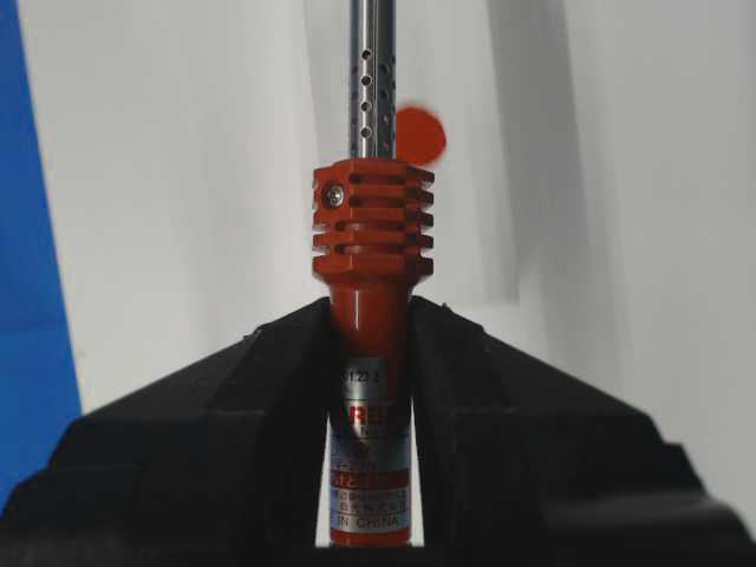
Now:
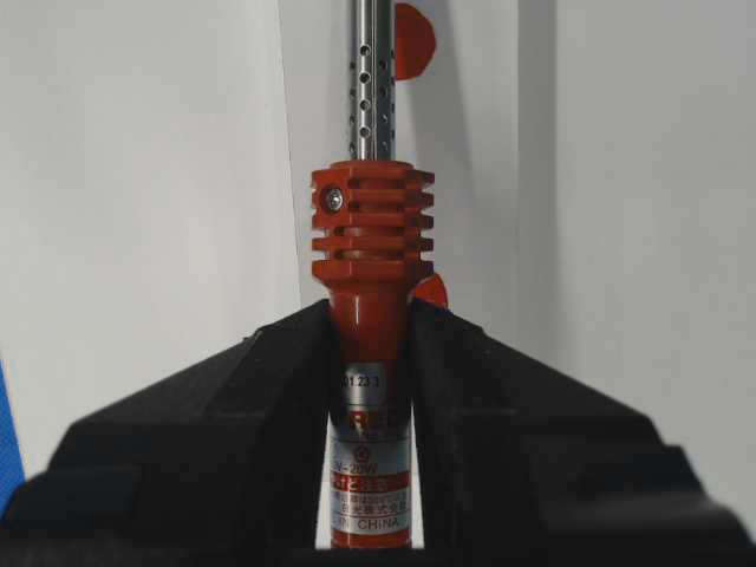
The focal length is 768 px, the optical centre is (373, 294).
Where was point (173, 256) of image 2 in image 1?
[209, 132]
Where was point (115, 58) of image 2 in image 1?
out of view
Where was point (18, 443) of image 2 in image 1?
[70, 312]
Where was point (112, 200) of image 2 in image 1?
[158, 83]
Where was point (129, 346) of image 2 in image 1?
[170, 216]
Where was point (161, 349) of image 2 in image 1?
[198, 217]
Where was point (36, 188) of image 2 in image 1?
[94, 75]
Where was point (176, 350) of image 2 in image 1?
[212, 218]
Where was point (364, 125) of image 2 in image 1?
moved
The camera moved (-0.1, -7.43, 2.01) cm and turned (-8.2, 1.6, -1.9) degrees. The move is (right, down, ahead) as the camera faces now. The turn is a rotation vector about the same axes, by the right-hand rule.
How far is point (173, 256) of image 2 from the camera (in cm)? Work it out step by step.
Match in image 1: (209, 132)
Lens distortion: small
Corrected for the turn = (209, 132) rotated by (8.2, -1.6, 1.9) degrees = (187, 5)
Disparity in y = 5 - 256 = -251 px
Pixels from centre = 5 - 294 = -289 px
Depth = (focal length * move down - pixels from centre * move ahead) / disparity = (768 * (-7.43) - (-289) * 2.01) / (-251) = (-5706.24 - (-580.89)) / (-251) = -5125.35 / (-251) = 20.4 cm
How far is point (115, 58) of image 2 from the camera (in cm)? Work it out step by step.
Match in image 1: out of view, so can't triangulate
Estimated depth ≈ 19.0 cm
